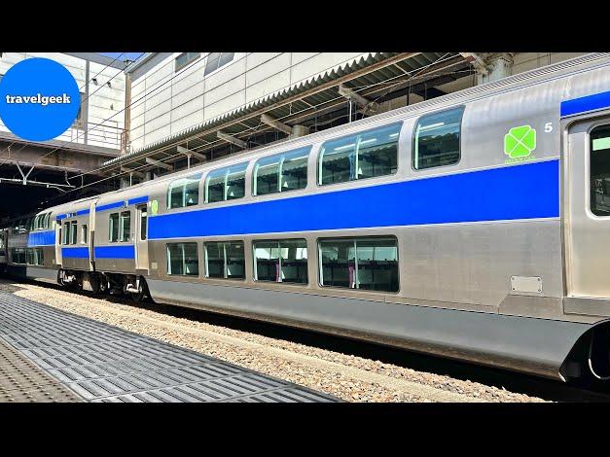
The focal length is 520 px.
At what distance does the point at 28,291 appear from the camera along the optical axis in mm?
16275

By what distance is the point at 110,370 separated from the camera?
17.5 feet

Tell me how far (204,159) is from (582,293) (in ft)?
53.2

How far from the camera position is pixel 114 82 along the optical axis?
74.2 feet

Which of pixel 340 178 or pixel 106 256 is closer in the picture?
pixel 340 178

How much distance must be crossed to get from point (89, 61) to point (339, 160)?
51.7 ft

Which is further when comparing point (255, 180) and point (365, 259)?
point (255, 180)

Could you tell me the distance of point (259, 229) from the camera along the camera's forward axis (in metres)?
8.47

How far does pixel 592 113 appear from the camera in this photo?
14.9 feet

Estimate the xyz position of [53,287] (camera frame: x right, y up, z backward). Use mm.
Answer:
(-9775, -2283, -20099)

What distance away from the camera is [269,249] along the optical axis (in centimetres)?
834

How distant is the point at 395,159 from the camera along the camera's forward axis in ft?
20.7

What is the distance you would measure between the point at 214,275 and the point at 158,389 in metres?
5.08

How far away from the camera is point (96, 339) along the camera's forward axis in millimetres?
7259

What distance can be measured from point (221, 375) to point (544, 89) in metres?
4.25

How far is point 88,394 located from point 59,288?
644 inches

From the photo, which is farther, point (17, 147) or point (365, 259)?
point (17, 147)

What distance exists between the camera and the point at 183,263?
1070 centimetres

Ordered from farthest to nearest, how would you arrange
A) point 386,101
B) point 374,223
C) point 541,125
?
1. point 386,101
2. point 374,223
3. point 541,125

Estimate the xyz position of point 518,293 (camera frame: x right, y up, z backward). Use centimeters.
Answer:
(202, -61, -493)

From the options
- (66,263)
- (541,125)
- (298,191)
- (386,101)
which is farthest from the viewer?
(66,263)

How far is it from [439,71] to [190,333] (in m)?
6.95

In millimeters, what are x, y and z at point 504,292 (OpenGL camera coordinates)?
(1934, -618, -5046)
